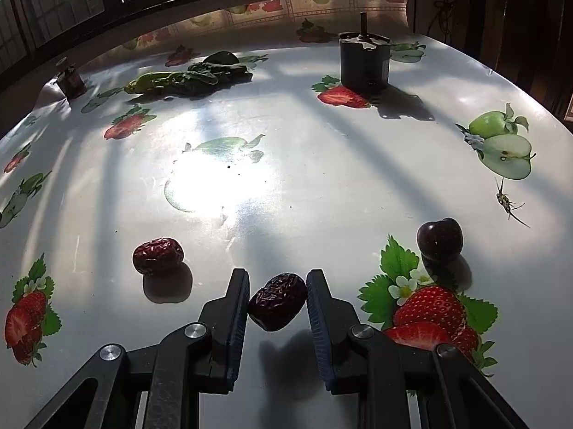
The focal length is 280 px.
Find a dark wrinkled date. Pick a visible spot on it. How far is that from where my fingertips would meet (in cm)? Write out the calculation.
Where the fingertips would meet: at (276, 281), depth ≈ 12.9 cm
Dark wrinkled date: at (274, 306), depth ≈ 10.7 cm
Ahead = object depth − fingertip depth = 10.7 − 12.9 = -2.2 cm
Right of the fingertips ≈ -0.1 cm
Down from the fingertips ≈ 0.4 cm
Straight-line distance = √(ahead² + right² + down²) = √((-2.2)² + (-0.1)² + 0.4²) = 2.2 cm
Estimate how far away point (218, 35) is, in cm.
49.8
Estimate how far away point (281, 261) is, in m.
0.158
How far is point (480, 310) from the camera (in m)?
0.114
